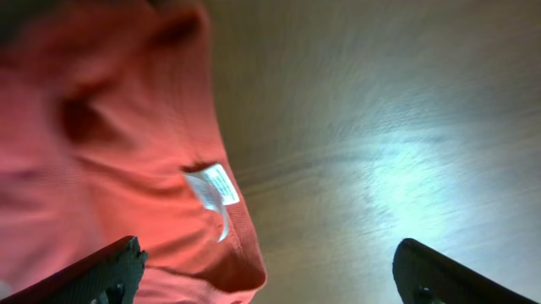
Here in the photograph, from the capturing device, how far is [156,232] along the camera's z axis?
23.3cm

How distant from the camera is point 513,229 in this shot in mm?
255

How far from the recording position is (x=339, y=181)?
0.222 m

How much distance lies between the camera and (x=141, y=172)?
0.674 ft

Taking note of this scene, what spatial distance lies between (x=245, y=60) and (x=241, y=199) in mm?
109

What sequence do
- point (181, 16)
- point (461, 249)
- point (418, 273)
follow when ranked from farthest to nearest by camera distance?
point (461, 249)
point (181, 16)
point (418, 273)

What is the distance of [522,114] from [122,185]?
308 mm

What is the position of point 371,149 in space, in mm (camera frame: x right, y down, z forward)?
(80, -1, 211)

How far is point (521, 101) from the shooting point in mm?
200

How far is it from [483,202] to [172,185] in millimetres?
265

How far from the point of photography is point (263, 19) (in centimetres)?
16.8

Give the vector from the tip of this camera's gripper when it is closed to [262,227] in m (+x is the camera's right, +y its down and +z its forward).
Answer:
(-0.005, 0.032, 0.144)

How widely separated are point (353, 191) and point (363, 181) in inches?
0.47

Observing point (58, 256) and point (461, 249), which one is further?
point (461, 249)

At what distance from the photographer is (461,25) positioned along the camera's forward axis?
0.175 metres

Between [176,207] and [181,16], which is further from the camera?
[176,207]

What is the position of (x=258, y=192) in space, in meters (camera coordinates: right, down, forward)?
(-0.008, 0.033, 0.222)

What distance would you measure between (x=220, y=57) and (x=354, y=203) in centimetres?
15.9

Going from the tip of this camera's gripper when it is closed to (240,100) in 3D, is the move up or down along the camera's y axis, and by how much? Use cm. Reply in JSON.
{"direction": "up", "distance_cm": 7.0}

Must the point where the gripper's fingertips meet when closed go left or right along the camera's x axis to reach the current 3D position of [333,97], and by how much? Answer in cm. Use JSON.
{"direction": "right", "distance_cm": 4.6}

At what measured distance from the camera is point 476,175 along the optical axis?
0.226 meters

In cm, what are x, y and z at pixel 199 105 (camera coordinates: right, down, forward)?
(-4.7, -3.2, 18.9)

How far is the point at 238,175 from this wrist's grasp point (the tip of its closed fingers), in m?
0.123

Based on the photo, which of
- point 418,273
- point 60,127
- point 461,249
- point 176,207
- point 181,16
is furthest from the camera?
point 461,249

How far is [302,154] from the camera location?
21.0cm

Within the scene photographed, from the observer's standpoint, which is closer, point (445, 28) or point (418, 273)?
point (418, 273)

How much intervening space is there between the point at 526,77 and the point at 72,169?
33.5 centimetres
